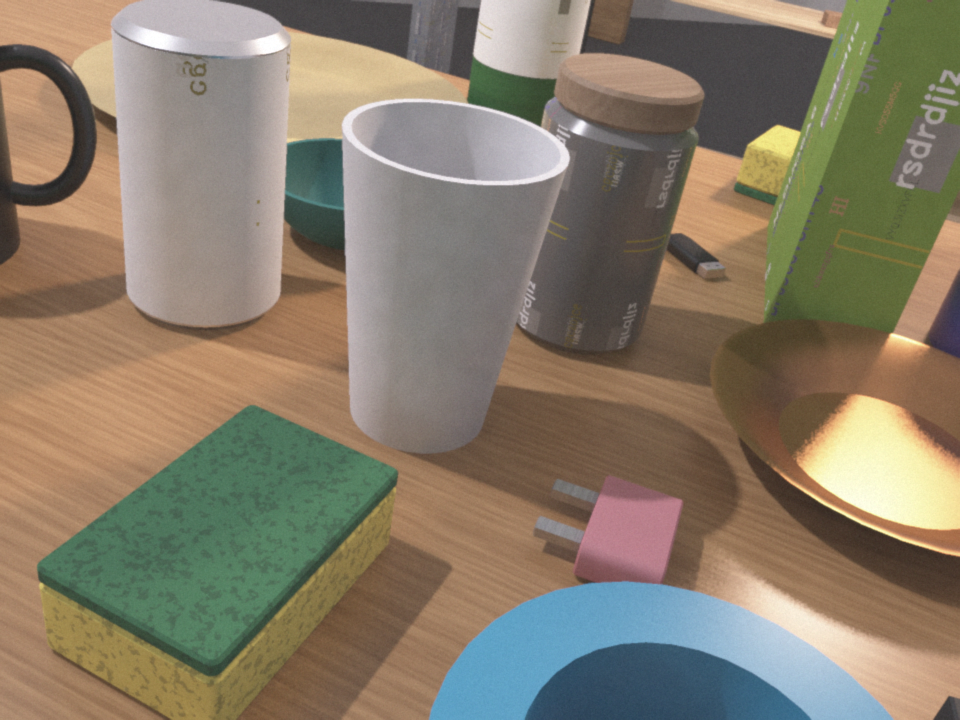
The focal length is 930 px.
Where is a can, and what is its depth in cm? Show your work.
Position in the image: (201, 158)
Opposite edges: (119, 165), (285, 165)
Span in the image = 285 - 119 = 166 px
Physical span ~ 6.4 cm
Distance = focal length * physical span / span in the image = 930 * 6.4 / 166 = 35.9 cm
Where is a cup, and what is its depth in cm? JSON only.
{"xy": [438, 260], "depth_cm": 29.6}
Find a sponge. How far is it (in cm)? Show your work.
Position in the image: (218, 565)
Opposite edges: (104, 679), (316, 433)
Span in the image = sqrt((316 - 104)**2 + (679 - 433)**2) = 325 px
Physical span ~ 9.2 cm
Distance = focal length * physical span / span in the image = 930 * 9.2 / 325 = 26.3 cm
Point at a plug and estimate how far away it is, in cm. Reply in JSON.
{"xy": [694, 256], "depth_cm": 51.8}
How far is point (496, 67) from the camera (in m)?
0.656
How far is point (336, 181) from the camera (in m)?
0.514
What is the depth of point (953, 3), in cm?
37.5
